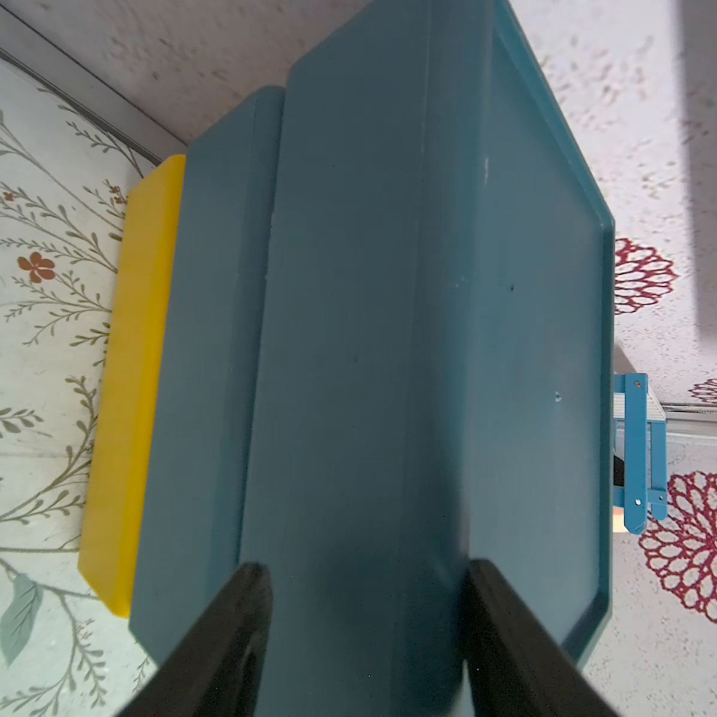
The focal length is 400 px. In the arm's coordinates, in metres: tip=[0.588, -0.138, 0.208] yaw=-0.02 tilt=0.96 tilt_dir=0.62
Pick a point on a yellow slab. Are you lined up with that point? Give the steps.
Yellow slab: pixel (113, 514)
Where the gripper would land if lowered straight down: (374, 582)
Offset right in the image ≈ -0.013 m
Offset up in the image ≈ -0.012 m, ignoring height (the point only appears above the landing spot because of the viewpoint)
Image right, in the arm's axes = (cos(yaw), sin(yaw)) = (cos(-0.02), sin(-0.02)) = (1.000, -0.020)
Image up, in the arm's axes = (-sin(yaw), cos(yaw)) = (0.020, 1.000)
Move = offset right · image right + offset up · image up = -0.013 · (1.000, -0.020) + (-0.012) · (0.020, 1.000) = (-0.013, -0.012) m
Goal = tip + move = (0.588, -0.138) + (-0.013, -0.012) = (0.575, -0.150) m
Distance to move = √((-0.013)² + (-0.012)²) = 0.018 m
Lined up (within 0.02 m)? 0.018 < 0.02, so yes
